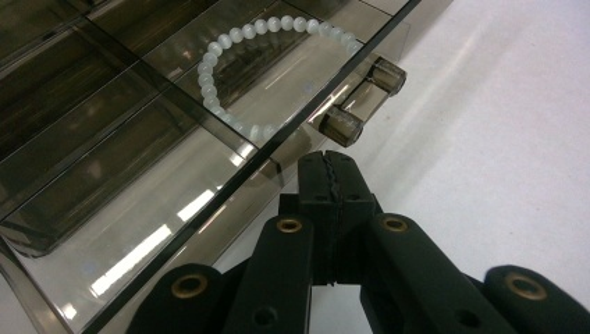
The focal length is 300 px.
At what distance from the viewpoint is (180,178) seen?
0.473 feet

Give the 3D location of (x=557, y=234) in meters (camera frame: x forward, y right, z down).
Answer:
(0.117, 0.102, 0.026)

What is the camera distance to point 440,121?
14.5cm

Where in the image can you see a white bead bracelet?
(209, 77)

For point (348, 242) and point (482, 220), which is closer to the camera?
point (348, 242)

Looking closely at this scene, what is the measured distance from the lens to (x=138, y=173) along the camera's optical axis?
5.75 inches

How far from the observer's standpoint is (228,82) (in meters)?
0.17

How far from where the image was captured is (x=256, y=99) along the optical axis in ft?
0.53

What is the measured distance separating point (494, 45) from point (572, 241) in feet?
0.35

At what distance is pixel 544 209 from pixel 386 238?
3.89 inches

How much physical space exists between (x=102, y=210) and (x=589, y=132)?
225mm

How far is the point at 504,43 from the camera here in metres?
0.17

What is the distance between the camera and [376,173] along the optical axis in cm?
13.6

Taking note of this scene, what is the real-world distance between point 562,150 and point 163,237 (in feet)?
0.59

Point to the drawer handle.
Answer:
[361,98]

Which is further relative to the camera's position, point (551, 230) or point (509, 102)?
point (509, 102)

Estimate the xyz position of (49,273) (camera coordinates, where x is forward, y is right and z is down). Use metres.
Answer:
(0.128, -0.105, 0.045)

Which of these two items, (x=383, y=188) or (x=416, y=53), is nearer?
(x=383, y=188)

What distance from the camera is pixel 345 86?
0.10m
